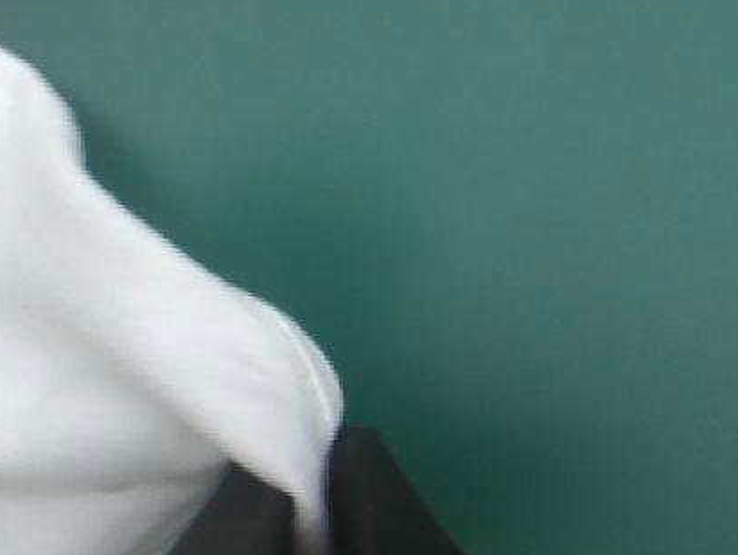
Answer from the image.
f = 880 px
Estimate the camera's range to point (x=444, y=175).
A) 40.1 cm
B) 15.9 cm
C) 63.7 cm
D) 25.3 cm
B)
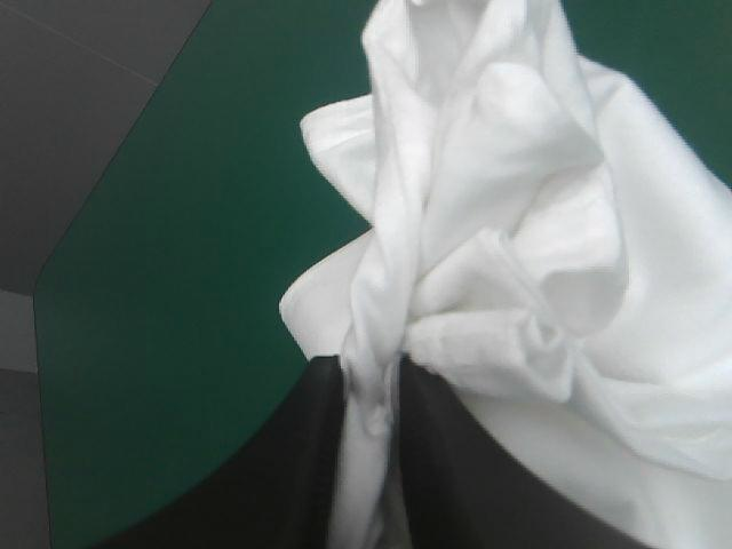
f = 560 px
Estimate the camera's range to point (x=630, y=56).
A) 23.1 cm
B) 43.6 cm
A)
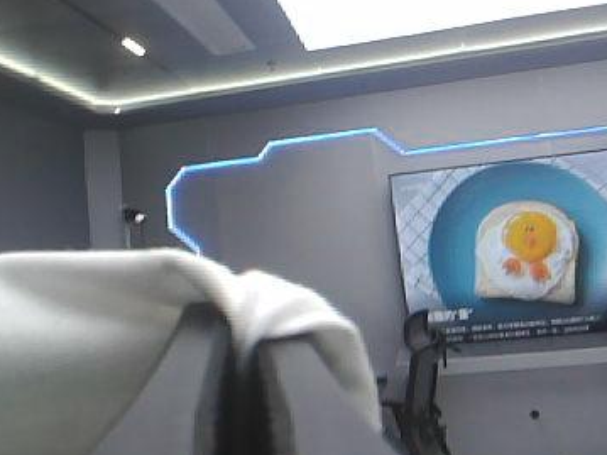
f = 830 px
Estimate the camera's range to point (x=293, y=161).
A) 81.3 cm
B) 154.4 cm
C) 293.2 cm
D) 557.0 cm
D)
